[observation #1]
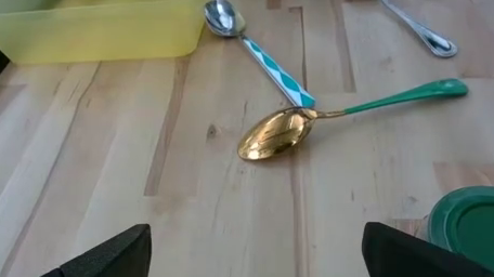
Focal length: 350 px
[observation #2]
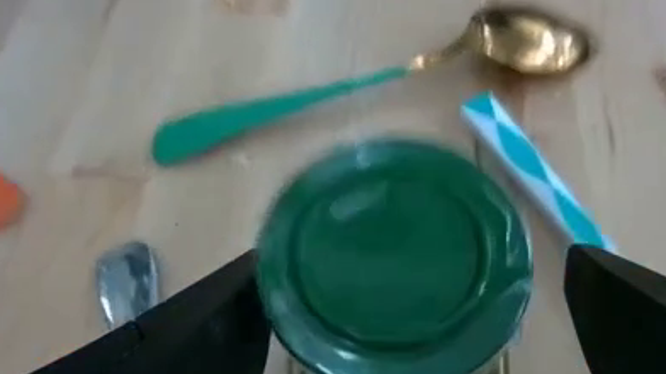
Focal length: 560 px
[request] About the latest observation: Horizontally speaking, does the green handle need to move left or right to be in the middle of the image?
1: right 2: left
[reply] 1
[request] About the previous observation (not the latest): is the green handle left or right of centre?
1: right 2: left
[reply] 1
